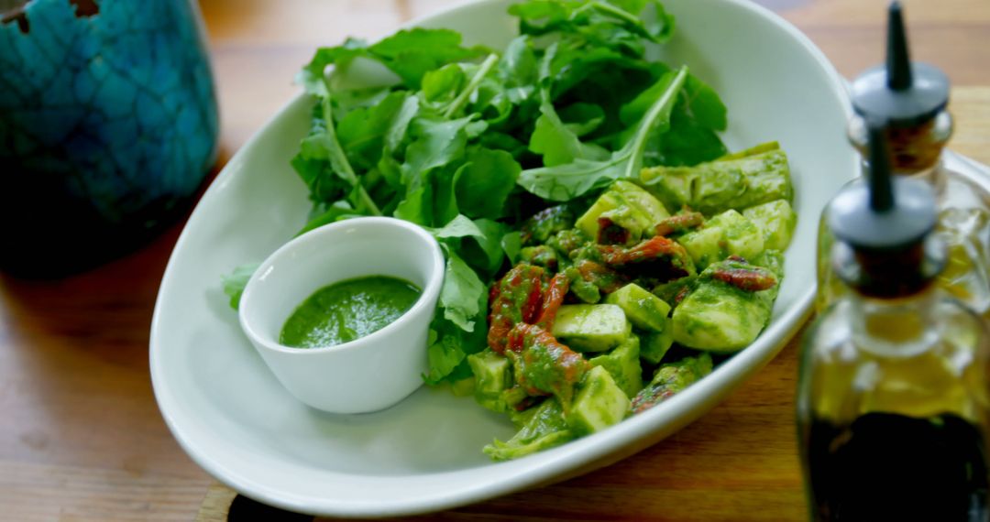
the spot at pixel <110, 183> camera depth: 57 centimeters
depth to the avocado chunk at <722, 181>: 52 centimeters
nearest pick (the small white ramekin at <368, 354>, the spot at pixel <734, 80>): the small white ramekin at <368, 354>
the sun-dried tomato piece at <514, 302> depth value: 50 centimeters
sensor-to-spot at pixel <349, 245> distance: 53 centimeters
